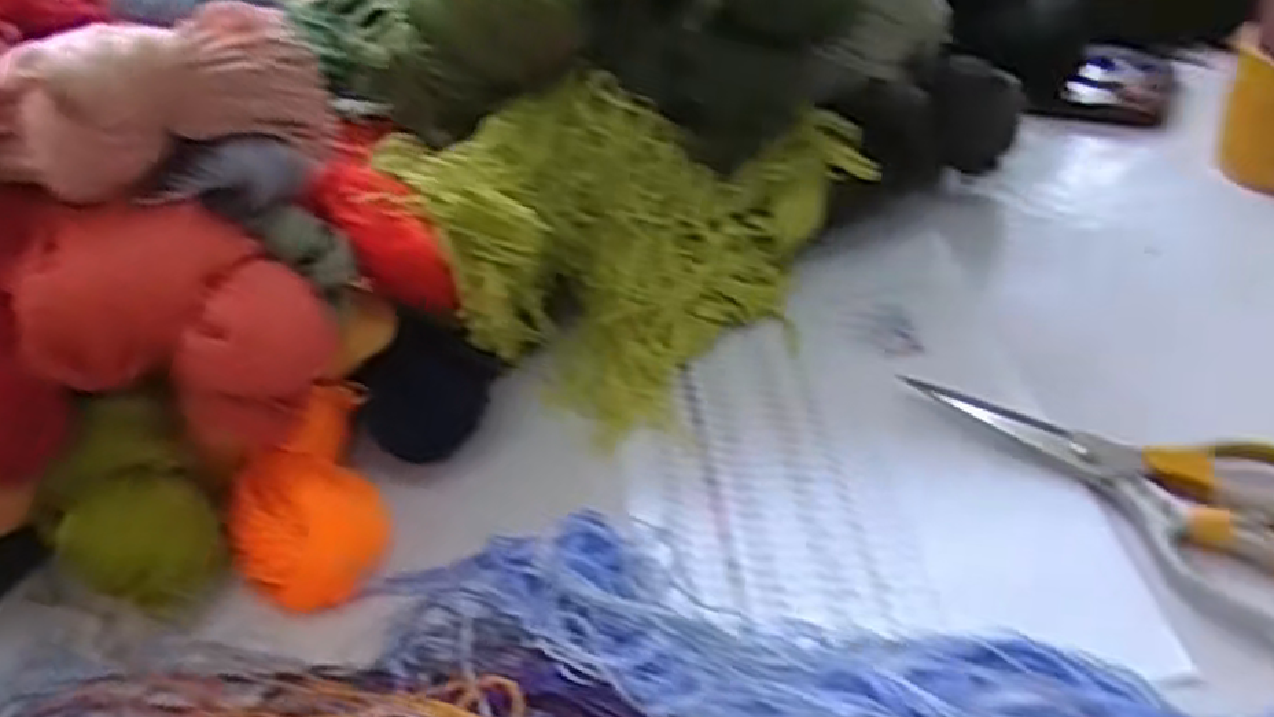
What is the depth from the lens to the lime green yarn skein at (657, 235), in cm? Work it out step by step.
Edges: (467, 336), (856, 128)
Real size parallel to the image plane ~ 24.8 cm
Size in the image = sqrt((856 - 467)**2 + (336 - 128)**2) = 441 px
Focal length ~ 1040 px
Distance from the camera = focal length * real size / size in the image = 1040 * 24.8 / 441 = 58.5 cm
